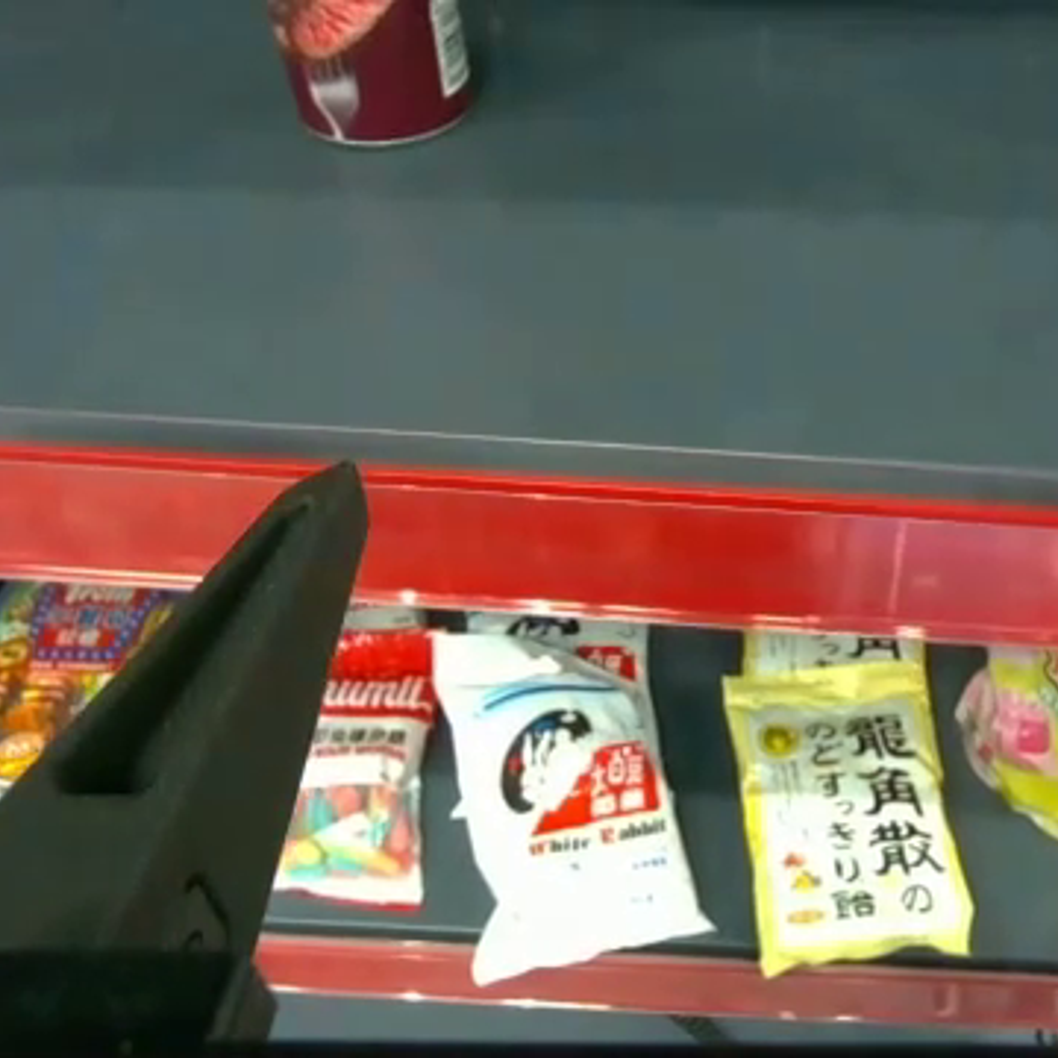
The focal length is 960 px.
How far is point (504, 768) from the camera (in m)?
0.513
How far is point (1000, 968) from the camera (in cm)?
49.9
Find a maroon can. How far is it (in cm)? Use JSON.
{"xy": [374, 57], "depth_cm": 28.6}
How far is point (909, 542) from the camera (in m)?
0.211
